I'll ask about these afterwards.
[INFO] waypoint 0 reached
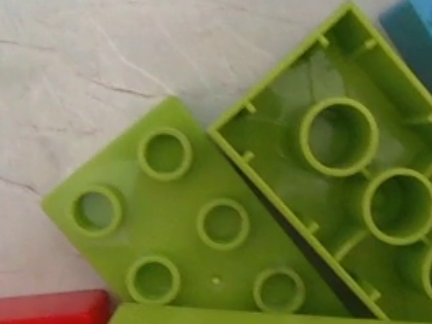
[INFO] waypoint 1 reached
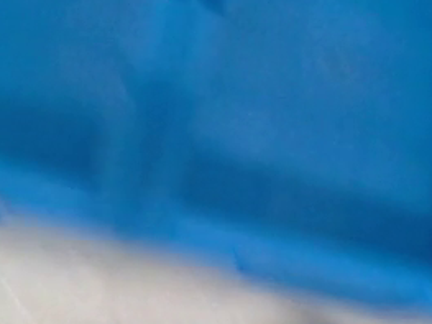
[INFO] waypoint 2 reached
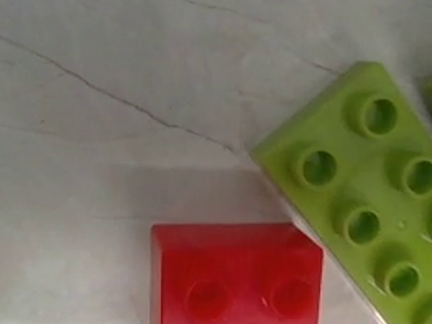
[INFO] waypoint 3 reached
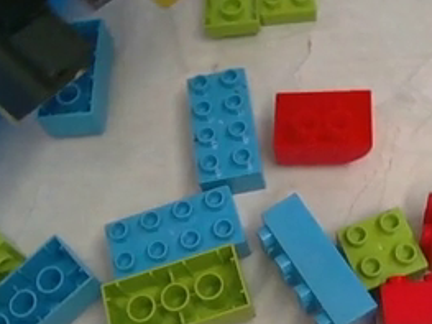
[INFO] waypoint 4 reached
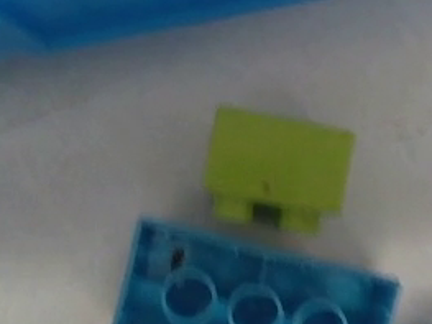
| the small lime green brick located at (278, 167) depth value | 6 in |
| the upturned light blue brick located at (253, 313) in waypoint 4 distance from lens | 6 in |
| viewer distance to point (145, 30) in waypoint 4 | 6 in |
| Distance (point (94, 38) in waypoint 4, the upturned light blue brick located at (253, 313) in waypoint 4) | 3 in |
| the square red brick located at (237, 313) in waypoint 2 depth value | 5 in |
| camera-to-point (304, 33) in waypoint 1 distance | 12 in |
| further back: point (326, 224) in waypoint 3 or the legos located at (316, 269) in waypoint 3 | point (326, 224) in waypoint 3 |
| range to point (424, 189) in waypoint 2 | 5 in |
